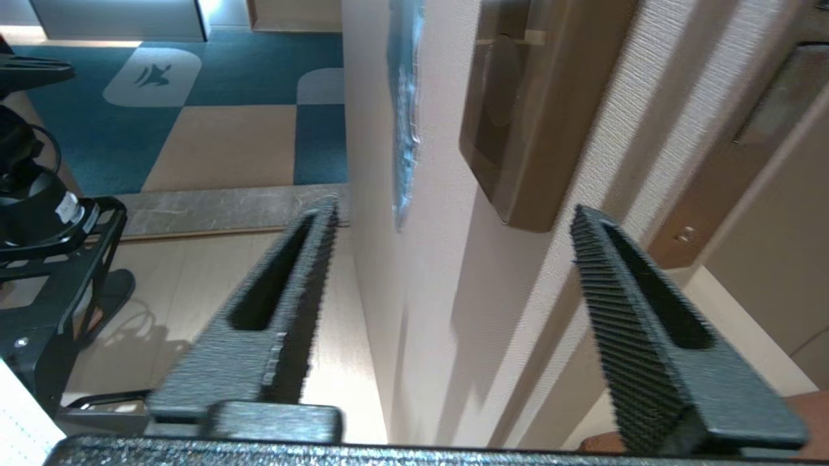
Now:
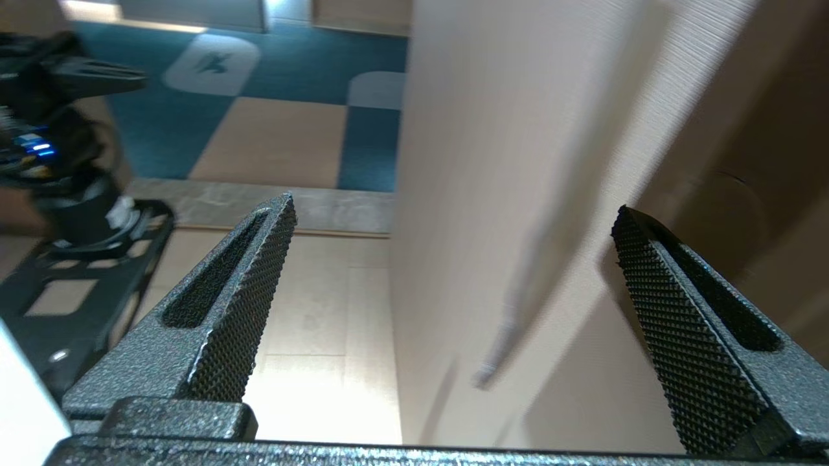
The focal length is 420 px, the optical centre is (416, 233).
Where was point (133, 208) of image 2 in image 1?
[82, 204]
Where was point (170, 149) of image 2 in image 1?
[119, 165]
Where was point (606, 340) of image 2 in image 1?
[486, 216]
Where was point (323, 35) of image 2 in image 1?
[265, 38]
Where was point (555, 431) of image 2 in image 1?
[469, 315]
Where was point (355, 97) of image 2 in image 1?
[304, 95]
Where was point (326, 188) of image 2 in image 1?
[284, 186]
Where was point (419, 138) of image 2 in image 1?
[359, 117]
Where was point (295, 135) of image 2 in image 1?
[247, 138]
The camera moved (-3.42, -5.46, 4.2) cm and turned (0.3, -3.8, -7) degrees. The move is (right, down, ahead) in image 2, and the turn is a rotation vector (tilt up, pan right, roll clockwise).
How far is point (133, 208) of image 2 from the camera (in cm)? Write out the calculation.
Same point in image 1: (82, 204)
Lens distortion: small
Corrected for the turn = (82, 204) rotated by (-0.3, 3.8, 7) degrees = (131, 171)
Shift in y = 171 - 208 = -37 px
Pixels from centre = 171 - 233 = -62 px
Depth = (focal length · move down - pixels from centre · move ahead) / shift = (420 · (-5.46) - (-62) · 4.2) / (-37) = (-2293.2 - (-260.4)) / (-37) = -2032.8 / (-37) = 54.9 cm
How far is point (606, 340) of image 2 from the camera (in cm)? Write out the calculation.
Same point in image 1: (486, 216)
Lens distortion: small
Corrected for the turn = (486, 216) rotated by (-0.3, 3.8, 7) degrees = (516, 228)
Shift in y = 228 - 340 = -112 px
Pixels from centre = 228 - 233 = -5 px
Depth = (focal length · move down - pixels from centre · move ahead) / shift = (420 · (-5.46) - (-5) · 4.2) / (-112) = (-2293.2 - (-21)) / (-112) = -2272.2 / (-112) = 20.3 cm
